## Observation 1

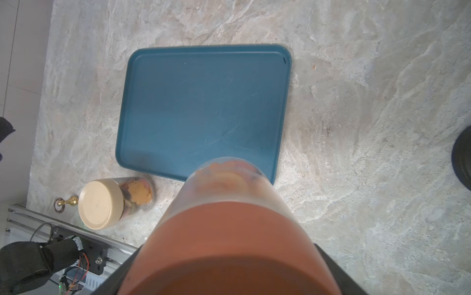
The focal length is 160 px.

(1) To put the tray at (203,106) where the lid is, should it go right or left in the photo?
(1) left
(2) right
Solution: 1
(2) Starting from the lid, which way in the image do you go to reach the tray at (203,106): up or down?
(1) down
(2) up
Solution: 2
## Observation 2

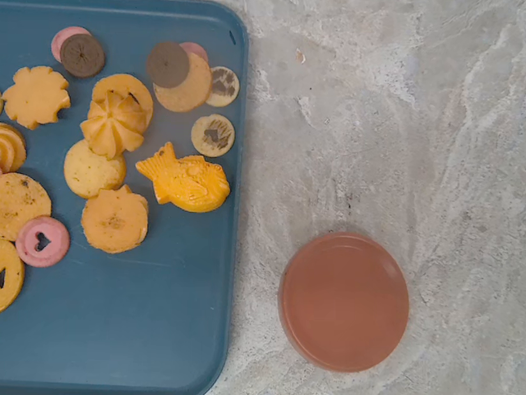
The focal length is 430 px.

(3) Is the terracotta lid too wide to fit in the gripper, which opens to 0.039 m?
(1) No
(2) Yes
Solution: 2
